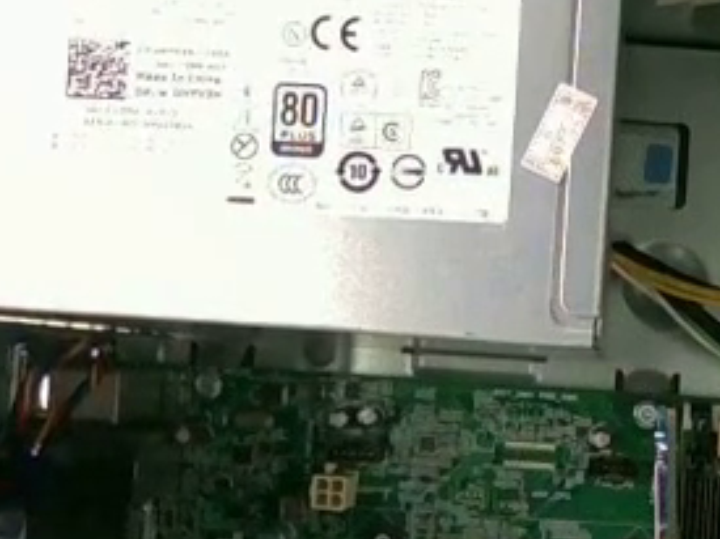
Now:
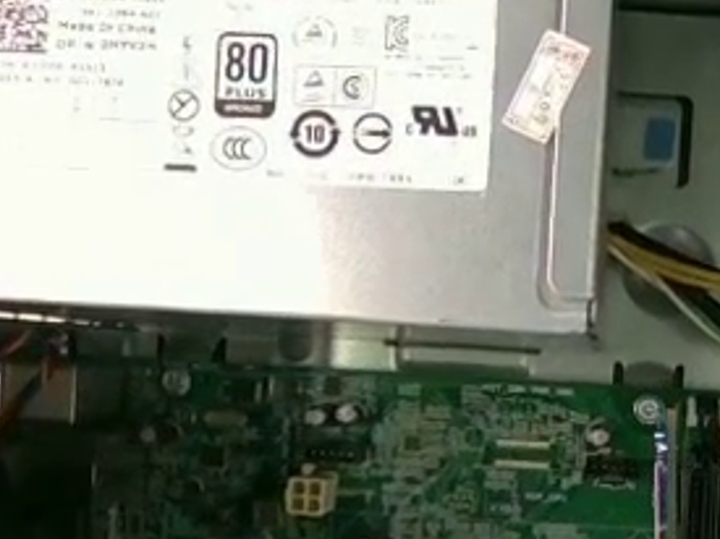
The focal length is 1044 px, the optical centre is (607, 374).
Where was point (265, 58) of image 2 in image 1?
[315, 106]
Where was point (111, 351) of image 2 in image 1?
[147, 357]
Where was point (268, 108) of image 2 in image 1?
[317, 149]
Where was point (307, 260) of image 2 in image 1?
[348, 281]
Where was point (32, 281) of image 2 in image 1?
[110, 297]
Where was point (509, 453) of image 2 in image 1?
[517, 454]
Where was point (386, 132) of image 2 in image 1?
[419, 170]
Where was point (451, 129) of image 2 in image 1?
[477, 169]
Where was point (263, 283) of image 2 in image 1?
[311, 301]
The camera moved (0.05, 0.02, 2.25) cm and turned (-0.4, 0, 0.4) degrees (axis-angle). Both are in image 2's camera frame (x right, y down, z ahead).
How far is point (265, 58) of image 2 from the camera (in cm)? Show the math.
In image 1: (315, 106)
Lens distortion: small
With the camera's turn undone = (315, 106) rotated by (0.4, 0, -0.4) degrees = (313, 100)
Disparity in x = 313 - 265 = 48 px
Pixels from centre = 313 - 607 = -294 px
Depth = (focal length * move right - pixels from centre * move ahead) / disparity = (1044 * 0.05 - (-294) * 2.25) / 48 = (52.2 - (-661.5)) / 48 = 713.7 / 48 = 14.9 cm
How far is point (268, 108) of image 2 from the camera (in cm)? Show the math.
In image 1: (317, 149)
Lens distortion: small
With the camera's turn undone = (317, 149) rotated by (0.4, 0, -0.4) degrees = (315, 143)
Disparity in x = 315 - 268 = 47 px
Pixels from centre = 315 - 607 = -292 px
Depth = (focal length * move right - pixels from centre * move ahead) / disparity = (1044 * 0.05 - (-292) * 2.25) / 47 = (52.2 - (-657)) / 47 = 709.2 / 47 = 15.1 cm
